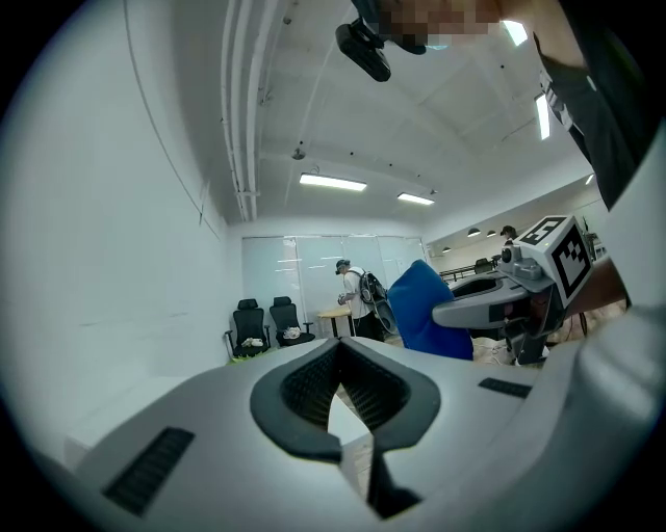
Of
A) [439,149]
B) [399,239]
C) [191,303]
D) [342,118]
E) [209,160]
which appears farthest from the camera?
[399,239]

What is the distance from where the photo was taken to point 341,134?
89.33 inches

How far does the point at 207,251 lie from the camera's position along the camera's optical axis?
1.595 meters

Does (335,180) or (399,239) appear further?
(399,239)

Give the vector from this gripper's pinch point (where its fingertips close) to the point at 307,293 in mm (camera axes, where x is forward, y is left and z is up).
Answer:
(2840, 527, -494)

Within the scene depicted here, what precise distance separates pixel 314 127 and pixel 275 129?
0.615 m

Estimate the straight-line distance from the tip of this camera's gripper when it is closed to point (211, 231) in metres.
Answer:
2.373

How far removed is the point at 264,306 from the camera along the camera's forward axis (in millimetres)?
2598

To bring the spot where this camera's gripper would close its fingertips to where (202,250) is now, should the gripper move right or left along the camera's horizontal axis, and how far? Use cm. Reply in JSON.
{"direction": "left", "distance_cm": 147.0}

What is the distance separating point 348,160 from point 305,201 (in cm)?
123.6

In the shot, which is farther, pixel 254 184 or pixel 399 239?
pixel 399 239

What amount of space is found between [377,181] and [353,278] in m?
2.546

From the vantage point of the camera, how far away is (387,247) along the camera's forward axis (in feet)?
13.076

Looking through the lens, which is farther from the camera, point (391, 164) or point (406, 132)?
point (391, 164)

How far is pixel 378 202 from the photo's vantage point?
414.0 cm

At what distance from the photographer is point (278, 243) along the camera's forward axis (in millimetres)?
2928

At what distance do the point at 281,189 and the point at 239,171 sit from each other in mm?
1599

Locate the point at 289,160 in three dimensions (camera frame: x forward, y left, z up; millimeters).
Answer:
(2408, 785, 1834)

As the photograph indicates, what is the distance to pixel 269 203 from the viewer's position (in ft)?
9.761

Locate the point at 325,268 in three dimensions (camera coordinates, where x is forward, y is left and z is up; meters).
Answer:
(3.191, 0.194, -0.074)

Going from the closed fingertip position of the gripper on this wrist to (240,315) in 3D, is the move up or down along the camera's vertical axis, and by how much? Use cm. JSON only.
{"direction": "down", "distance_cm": 76.6}

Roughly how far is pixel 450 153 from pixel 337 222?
10.278 feet

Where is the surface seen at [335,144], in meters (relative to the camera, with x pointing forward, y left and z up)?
(2.465, -0.016, 2.195)

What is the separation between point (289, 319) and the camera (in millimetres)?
2550

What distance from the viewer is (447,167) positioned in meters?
3.140

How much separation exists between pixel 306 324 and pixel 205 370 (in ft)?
5.321

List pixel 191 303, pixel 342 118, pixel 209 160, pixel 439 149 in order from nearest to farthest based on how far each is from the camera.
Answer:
pixel 191 303
pixel 209 160
pixel 342 118
pixel 439 149
